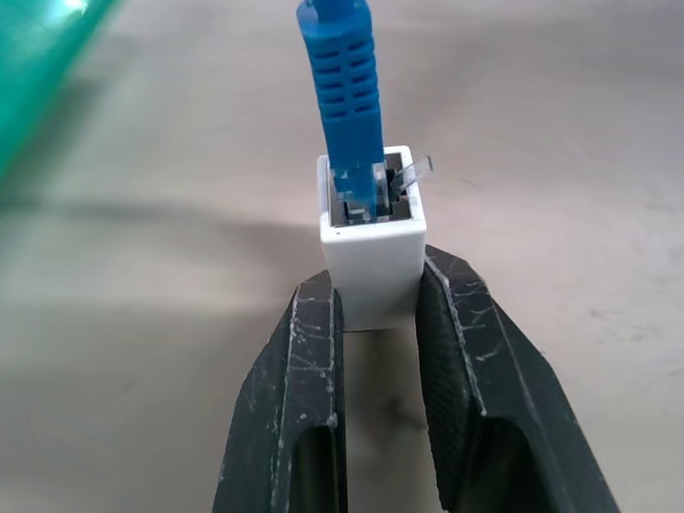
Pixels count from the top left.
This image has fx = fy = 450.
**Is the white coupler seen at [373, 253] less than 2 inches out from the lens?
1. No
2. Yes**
1

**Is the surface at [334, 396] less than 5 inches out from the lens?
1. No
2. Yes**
2

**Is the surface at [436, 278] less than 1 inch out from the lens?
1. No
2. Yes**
1

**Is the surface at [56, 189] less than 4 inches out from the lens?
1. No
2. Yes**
1

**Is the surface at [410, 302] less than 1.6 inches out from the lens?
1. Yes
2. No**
2

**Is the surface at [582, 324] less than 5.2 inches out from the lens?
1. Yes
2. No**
1

